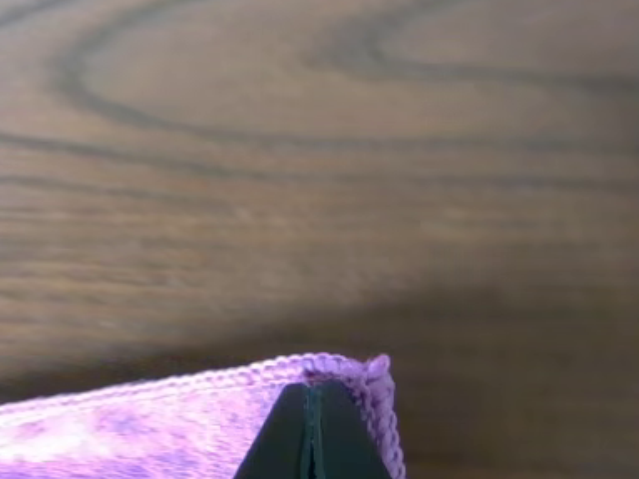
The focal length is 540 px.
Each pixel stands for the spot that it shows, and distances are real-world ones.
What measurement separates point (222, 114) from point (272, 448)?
0.13 metres

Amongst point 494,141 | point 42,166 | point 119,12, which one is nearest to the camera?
point 494,141

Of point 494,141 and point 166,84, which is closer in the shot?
point 494,141

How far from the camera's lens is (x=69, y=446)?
5.33 inches

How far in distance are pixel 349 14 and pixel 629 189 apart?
10.1 centimetres

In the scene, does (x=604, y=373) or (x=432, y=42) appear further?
(x=432, y=42)

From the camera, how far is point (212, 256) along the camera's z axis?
0.15 meters

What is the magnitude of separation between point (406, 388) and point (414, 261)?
32 millimetres

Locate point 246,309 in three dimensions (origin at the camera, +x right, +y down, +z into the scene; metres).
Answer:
(-0.020, 0.019, 0.147)

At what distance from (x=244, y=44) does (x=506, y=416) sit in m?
0.14

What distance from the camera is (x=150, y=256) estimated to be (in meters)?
0.16

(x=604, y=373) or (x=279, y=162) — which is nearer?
(x=604, y=373)

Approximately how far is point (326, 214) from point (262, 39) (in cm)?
7.1

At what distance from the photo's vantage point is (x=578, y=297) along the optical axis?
130 mm

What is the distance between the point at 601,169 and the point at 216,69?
0.12 meters

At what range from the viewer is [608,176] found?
139 mm

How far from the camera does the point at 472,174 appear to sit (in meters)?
0.15

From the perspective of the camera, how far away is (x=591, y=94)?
148mm

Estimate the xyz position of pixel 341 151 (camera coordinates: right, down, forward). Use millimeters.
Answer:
(6, -26, 159)

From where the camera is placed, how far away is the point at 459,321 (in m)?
0.13

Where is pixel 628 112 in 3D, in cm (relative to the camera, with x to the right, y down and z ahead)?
(8.2, -3.4, 14.4)

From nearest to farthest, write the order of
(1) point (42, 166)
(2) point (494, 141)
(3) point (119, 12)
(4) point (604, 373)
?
1. (4) point (604, 373)
2. (2) point (494, 141)
3. (1) point (42, 166)
4. (3) point (119, 12)

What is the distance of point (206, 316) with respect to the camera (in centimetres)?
14.9
